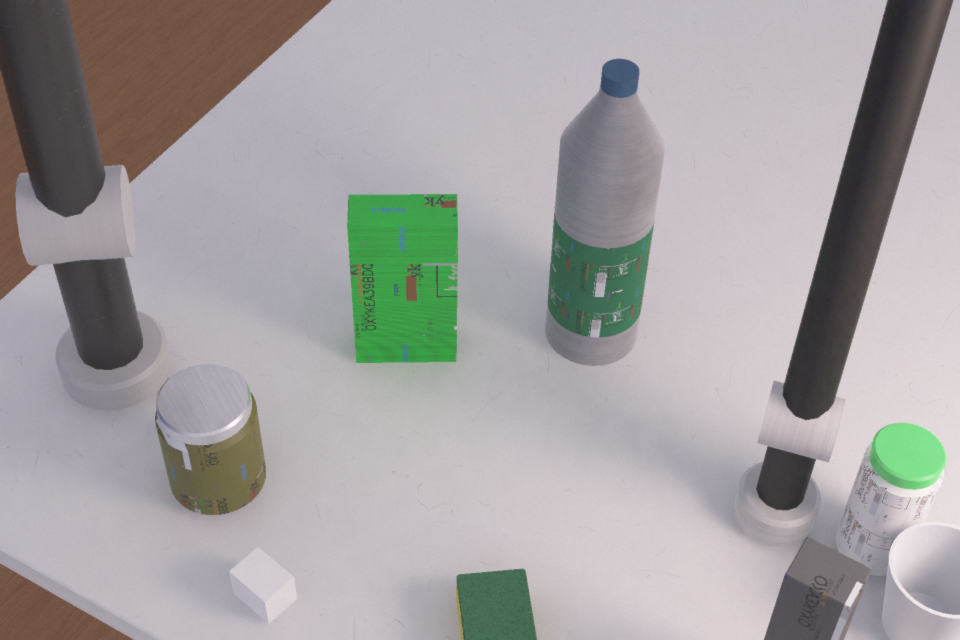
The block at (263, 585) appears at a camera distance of one hundred fifteen centimetres.
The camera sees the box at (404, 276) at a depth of one hundred twenty-seven centimetres.
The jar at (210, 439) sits one hundred sixteen centimetres from the camera.
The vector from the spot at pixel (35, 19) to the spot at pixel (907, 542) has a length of seventy-seven centimetres.
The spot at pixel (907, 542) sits one hundred fourteen centimetres from the camera.
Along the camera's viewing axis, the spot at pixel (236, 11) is three hundred twenty centimetres out.
